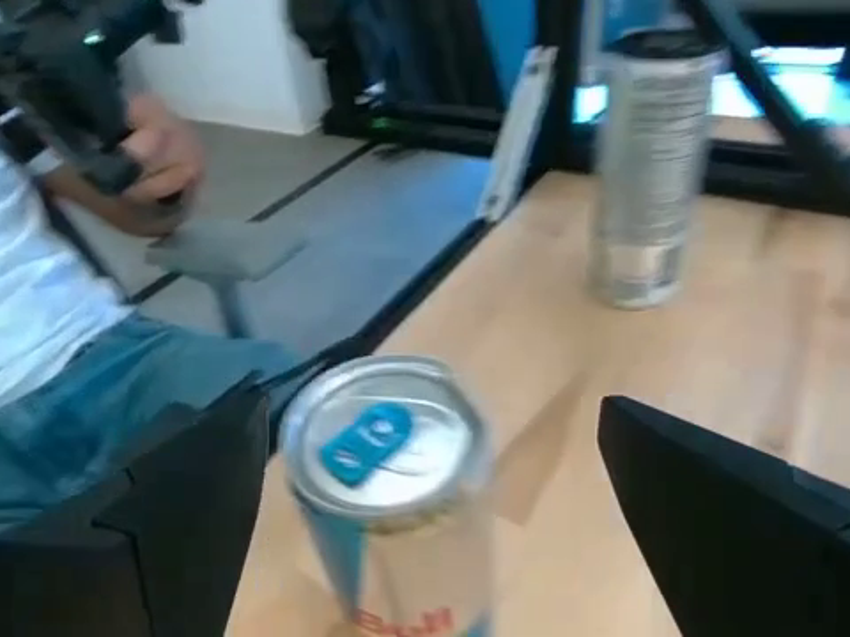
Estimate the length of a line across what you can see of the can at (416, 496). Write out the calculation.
Physical span ~ 4.6 cm
Edges: (295, 498), (483, 495)
Span in pixels = sqrt((483 - 295)**2 + (498 - 495)**2) = 188 px
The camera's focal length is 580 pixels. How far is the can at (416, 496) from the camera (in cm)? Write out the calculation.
Depth = focal length * physical span / span in pixels = 580 * 4.6 / 188 = 14.2 cm
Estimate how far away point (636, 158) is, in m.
0.311
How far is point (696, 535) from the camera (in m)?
0.078
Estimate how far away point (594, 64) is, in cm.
47.0
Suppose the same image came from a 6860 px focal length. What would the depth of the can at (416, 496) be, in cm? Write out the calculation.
Depth = focal length * physical span / span in pixels = 6860 * 4.6 / 188 = 167.9 cm
